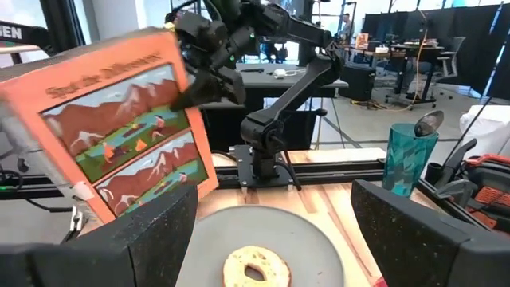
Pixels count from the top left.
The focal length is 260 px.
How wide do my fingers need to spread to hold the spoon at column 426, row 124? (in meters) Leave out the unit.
0.042
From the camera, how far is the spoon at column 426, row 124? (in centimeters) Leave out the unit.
55.0
